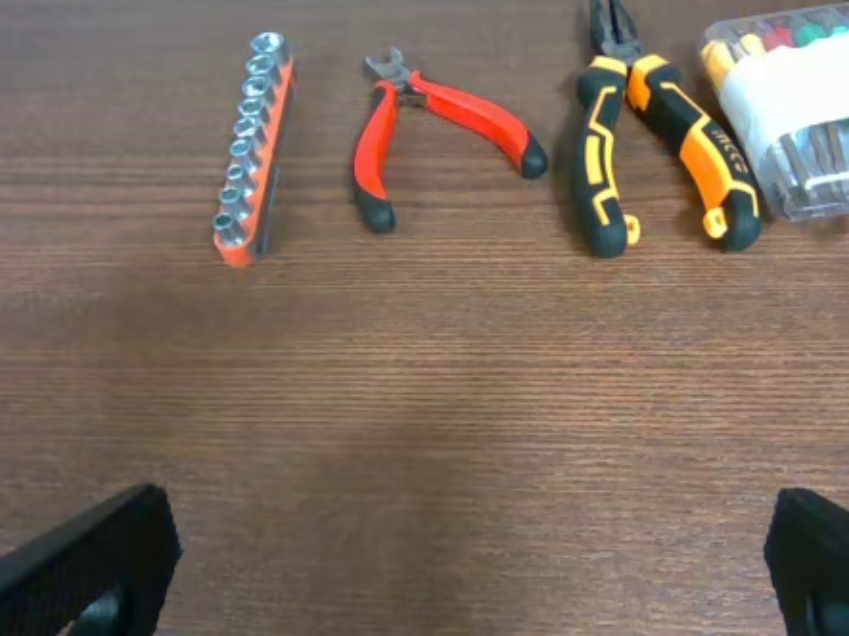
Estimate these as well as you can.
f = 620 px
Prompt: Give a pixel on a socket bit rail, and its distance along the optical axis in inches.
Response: (x=255, y=148), 10.3in

